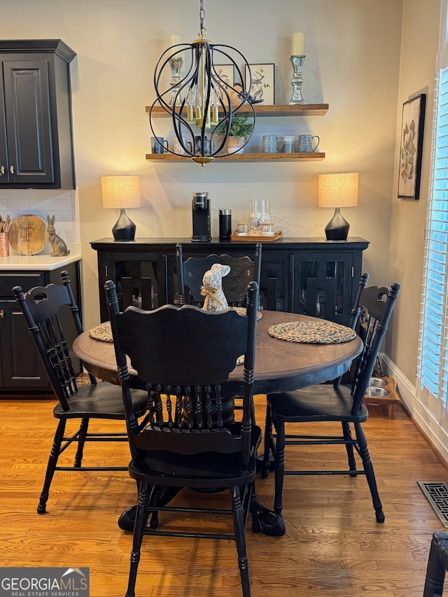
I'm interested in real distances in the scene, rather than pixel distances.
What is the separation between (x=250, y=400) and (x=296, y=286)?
205cm

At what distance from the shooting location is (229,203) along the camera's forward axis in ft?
13.6

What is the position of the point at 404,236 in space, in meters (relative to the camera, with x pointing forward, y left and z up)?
(3.75, -1.27, 0.44)

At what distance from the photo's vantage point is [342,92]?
13.0 feet

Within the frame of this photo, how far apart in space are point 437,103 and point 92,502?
9.14 feet

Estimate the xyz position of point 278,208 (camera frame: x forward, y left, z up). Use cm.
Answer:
(414, -42, 70)

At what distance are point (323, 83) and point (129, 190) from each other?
1649 mm

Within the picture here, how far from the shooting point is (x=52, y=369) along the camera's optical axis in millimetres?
2328

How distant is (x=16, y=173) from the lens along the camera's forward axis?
3809 millimetres

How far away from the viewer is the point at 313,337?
90.3 inches

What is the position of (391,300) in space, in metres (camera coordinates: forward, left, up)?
(2.21, -0.70, -0.01)

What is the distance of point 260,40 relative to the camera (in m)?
3.92

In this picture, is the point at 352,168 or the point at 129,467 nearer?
the point at 129,467

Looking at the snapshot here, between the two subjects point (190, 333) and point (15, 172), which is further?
point (15, 172)

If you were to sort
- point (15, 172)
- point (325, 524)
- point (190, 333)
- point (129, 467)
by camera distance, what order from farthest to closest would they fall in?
point (15, 172) → point (325, 524) → point (129, 467) → point (190, 333)

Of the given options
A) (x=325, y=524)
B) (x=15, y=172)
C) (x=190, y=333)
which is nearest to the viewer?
(x=190, y=333)

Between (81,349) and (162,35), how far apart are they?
2783 millimetres

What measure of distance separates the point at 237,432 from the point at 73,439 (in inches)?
36.2

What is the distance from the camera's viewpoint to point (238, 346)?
1.67 m

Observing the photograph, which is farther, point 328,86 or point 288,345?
point 328,86

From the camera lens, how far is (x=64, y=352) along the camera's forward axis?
250cm

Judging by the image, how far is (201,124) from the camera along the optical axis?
206 centimetres

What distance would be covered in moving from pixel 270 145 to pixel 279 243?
2.56 ft
